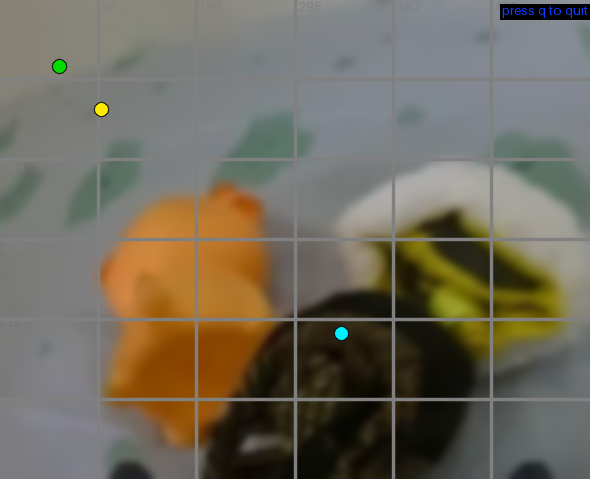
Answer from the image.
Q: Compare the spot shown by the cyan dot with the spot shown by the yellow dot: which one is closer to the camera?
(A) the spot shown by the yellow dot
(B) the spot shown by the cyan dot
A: (B) the spot shown by the cyan dot
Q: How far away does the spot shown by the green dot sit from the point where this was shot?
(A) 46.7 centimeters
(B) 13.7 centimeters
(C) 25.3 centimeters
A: (A) 46.7 centimeters
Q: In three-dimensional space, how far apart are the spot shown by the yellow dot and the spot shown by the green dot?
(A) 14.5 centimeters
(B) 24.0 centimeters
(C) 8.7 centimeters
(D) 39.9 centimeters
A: (A) 14.5 centimeters
